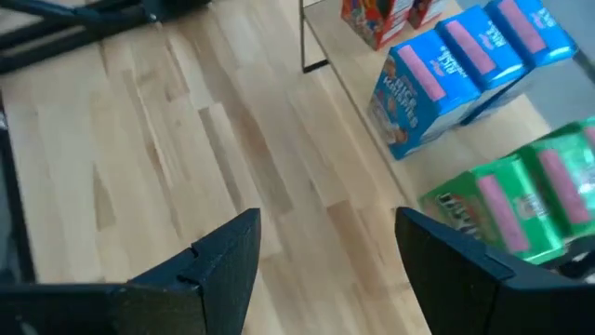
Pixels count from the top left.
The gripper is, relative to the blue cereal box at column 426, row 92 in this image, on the left.
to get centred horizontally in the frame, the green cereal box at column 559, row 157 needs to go left.
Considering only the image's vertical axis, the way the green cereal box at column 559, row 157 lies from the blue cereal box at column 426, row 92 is down.
